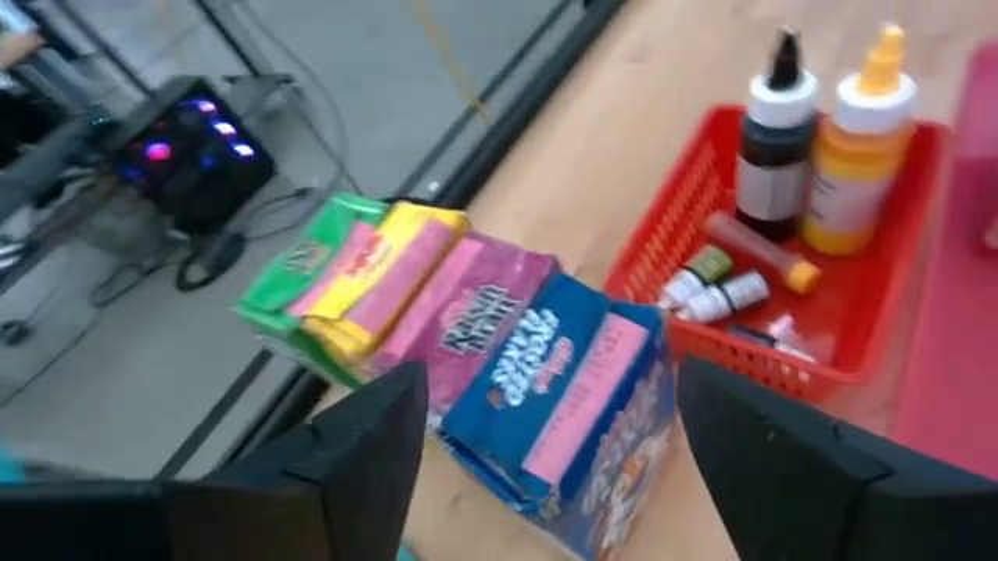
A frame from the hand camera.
Tell me if the fingertips are on the left or right side of the pink tray at pixel (947, 404) as seen in the image.
A: left
B: right
A

Relative to the pink tray at pixel (947, 404), where is the small dark bottle at pixel (782, 116) along the camera's left/right, up/down and forward/back axes?
A: 64 mm right, 129 mm up and 14 mm forward
B: 64 mm right, 129 mm down and 14 mm forward
C: 64 mm left, 129 mm down and 14 mm forward
D: 64 mm left, 129 mm up and 14 mm forward
D

Does the hand show up to the right of the small red basket at pixel (847, 312) in the frame?
A: No
B: Yes
A

